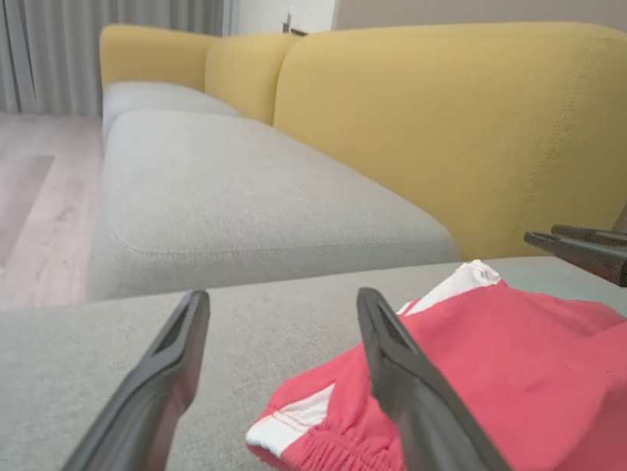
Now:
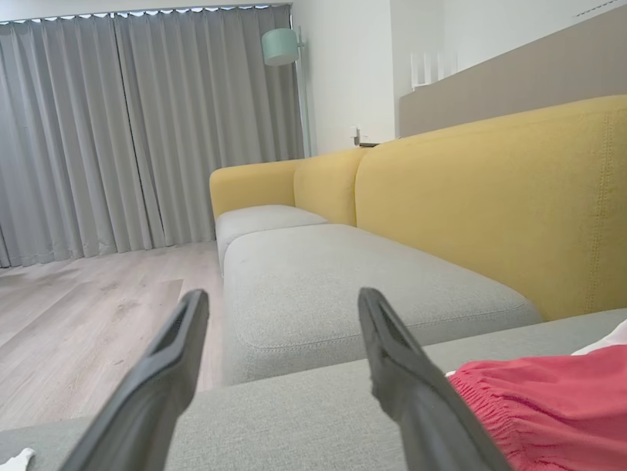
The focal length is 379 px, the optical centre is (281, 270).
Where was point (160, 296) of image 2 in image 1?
[22, 172]
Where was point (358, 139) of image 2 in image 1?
[288, 25]
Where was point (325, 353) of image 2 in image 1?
[227, 267]
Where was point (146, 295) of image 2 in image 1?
[2, 169]
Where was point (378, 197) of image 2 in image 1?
[303, 96]
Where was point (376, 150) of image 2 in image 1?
[309, 40]
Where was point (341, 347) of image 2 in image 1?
[249, 262]
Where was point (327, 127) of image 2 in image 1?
[254, 5]
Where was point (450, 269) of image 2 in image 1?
[375, 188]
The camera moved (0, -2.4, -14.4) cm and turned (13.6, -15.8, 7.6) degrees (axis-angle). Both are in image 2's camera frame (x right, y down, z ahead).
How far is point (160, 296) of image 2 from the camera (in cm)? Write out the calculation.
Match in image 1: (22, 172)
Lens distortion: small
With the camera's turn undone = (22, 172) rotated by (-13.6, 15.8, -7.6) degrees = (154, 294)
Disparity in x = 154 - 160 = -6 px, too small to triangulate
Depth by eye ~ 205.3 cm
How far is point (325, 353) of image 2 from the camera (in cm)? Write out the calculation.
Match in image 1: (227, 267)
Lens distortion: small
With the camera's turn undone = (227, 267) rotated by (-13.6, 15.8, -7.6) degrees = (339, 359)
Disparity in x = 339 - 325 = 14 px
Pixels from centre = 339 - 281 = 58 px
Depth = (focal length * move right - pixels from centre * move ahead) / disparity = (379 * 0 - 58 * (-14.4)) / 14 = (0 - (-835.2)) / 14 = 835.2 / 14 = 59.7 cm
